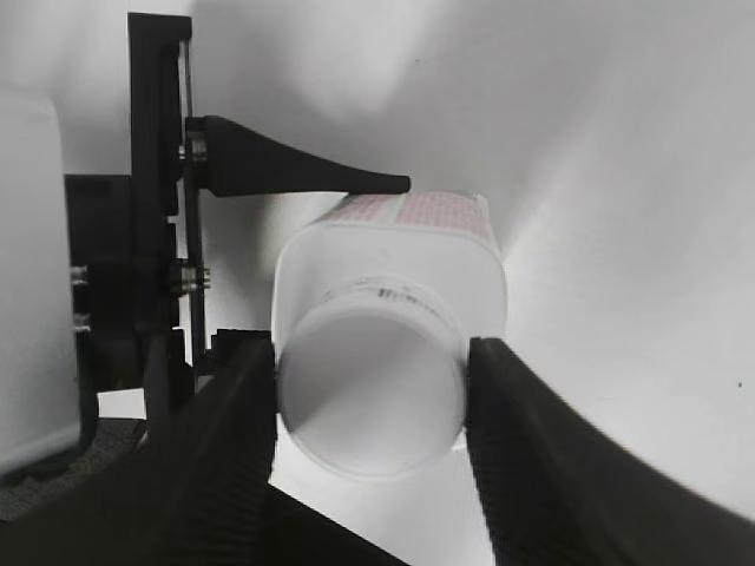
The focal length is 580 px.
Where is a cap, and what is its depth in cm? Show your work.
Position in the image: (371, 396)
Endpoints: (372, 277), (372, 479)
Span in pixels = 479 - 277 = 202 px
Physical span ≈ 4.1 cm
Distance = focal length × physical span / span in pixels = 580 × 4.1 / 202 = 11.8 cm
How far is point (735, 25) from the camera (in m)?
0.192
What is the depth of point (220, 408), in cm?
8.9
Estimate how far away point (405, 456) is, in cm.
11.6
